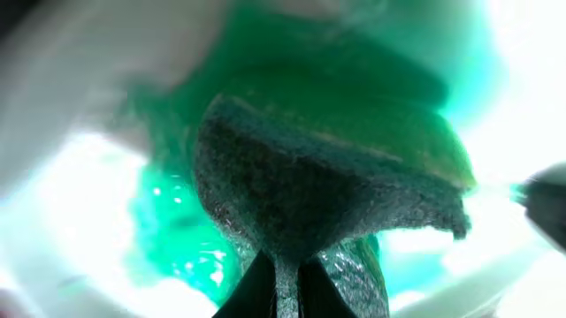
viewer distance to the sponge at (327, 176) ... 87mm
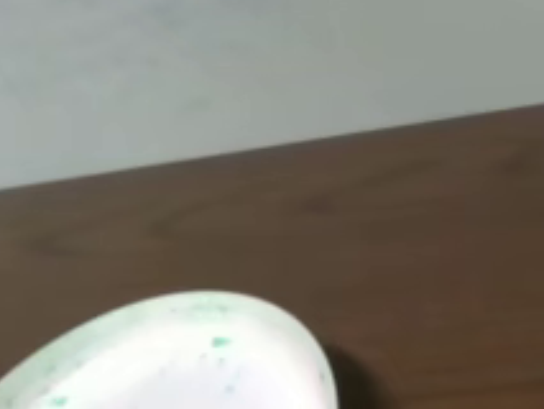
viewer distance to point (118, 387) ... 361mm
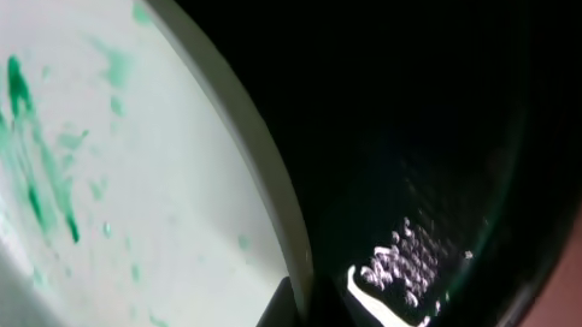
viewer distance to the dark tray at (435, 107) ... 132mm
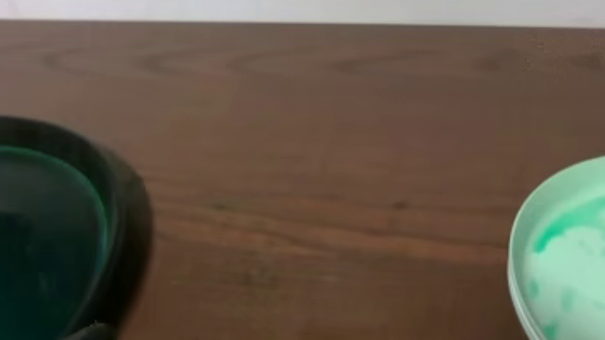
viewer distance to point (578, 190) ... 300mm
